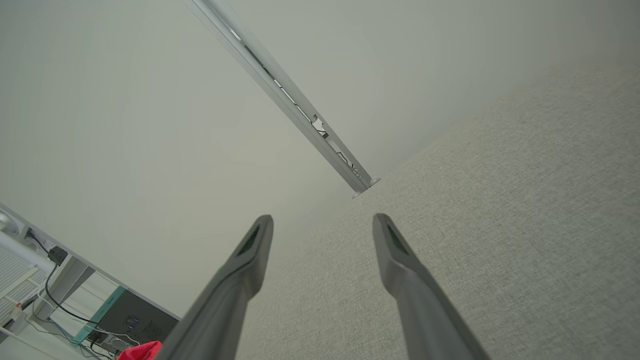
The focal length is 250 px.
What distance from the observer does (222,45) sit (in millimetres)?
597

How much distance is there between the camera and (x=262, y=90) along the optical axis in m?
0.645

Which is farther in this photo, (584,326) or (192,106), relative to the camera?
(192,106)

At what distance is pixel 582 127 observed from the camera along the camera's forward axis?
0.231 metres

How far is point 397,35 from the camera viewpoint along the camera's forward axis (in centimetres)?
57.9

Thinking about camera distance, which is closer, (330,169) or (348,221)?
(348,221)

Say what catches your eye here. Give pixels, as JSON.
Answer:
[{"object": "desk", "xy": [64, 270]}]

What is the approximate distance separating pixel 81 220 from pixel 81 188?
13.9cm

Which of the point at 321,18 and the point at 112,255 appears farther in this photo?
the point at 112,255

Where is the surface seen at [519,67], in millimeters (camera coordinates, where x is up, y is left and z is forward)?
(328, -496, 594)

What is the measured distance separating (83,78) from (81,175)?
310 mm

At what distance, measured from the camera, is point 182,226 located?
33.50 inches

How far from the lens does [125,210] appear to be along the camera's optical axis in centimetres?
82.5

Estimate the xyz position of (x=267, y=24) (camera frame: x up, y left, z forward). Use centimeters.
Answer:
(41.5, 12.6, 58.0)

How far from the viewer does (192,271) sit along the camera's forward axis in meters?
0.947

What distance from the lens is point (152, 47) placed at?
600 millimetres

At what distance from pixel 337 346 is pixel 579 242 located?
214mm

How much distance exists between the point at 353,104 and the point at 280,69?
207 millimetres
